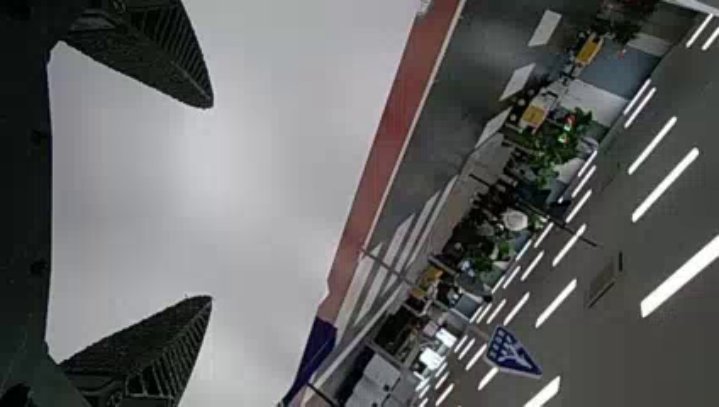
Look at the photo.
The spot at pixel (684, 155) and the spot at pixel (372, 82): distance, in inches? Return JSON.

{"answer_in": 267.2}

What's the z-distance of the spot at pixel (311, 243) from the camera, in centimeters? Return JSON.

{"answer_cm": 55.9}

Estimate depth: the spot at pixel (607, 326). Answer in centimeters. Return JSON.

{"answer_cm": 436.6}

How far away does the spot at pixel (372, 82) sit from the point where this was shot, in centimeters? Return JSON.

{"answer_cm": 44.9}

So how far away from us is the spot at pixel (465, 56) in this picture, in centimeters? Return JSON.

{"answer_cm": 362.7}

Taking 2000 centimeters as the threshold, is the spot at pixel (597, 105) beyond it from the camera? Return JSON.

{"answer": false}

